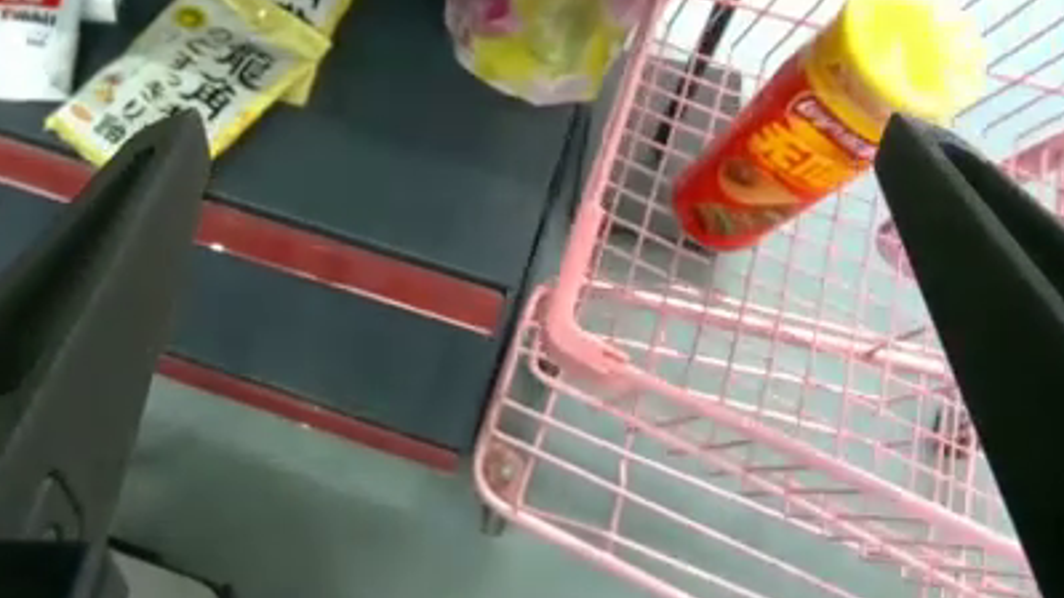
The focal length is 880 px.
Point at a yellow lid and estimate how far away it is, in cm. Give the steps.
Pixel: (916, 49)
Edge pixels: (844, 14), (979, 88)
Apparent span = √((979 - 844)² + (88 - 14)²) = 154 px
Physical span ≈ 6.9 cm
Depth = focal length · physical span / apparent span = 880 · 6.9 / 154 = 39.4 cm
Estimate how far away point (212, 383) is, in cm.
102.8
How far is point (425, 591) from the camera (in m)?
1.047
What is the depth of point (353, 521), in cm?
107.2
